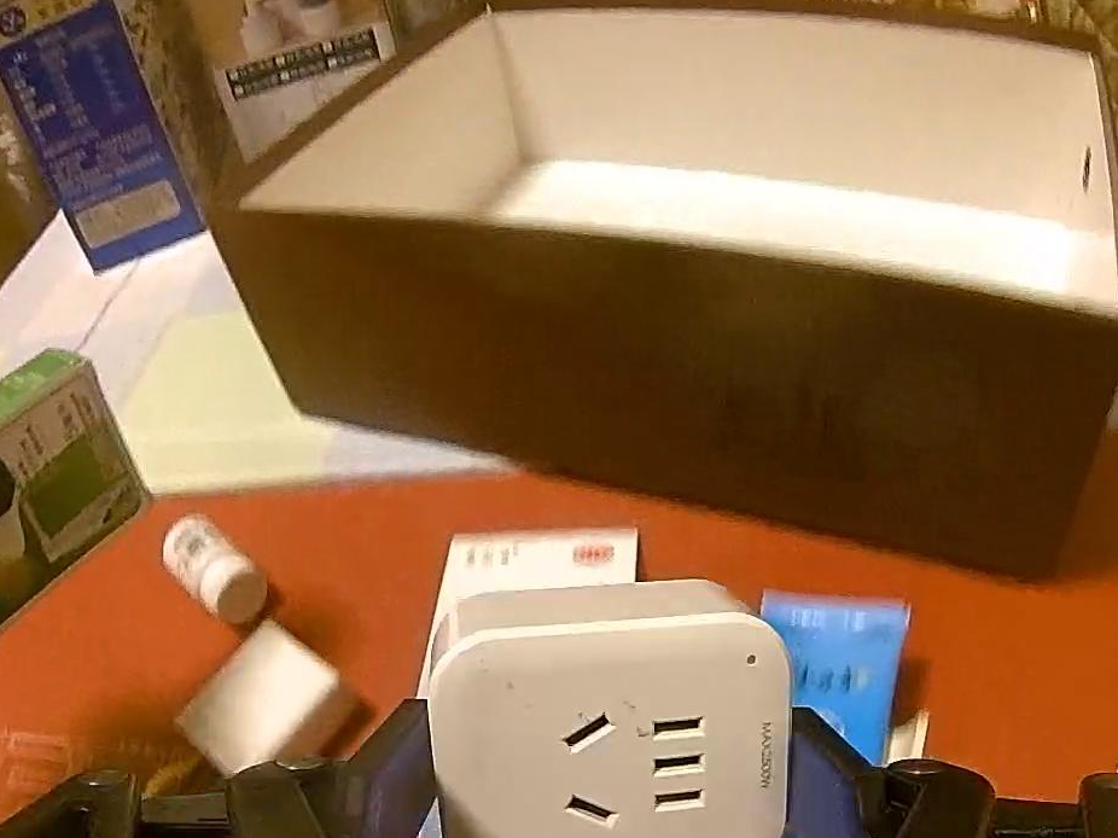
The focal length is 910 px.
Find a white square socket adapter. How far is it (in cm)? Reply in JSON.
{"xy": [607, 727], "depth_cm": 12.1}
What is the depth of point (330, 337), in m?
0.358
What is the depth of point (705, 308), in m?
0.268
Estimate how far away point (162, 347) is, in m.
0.481
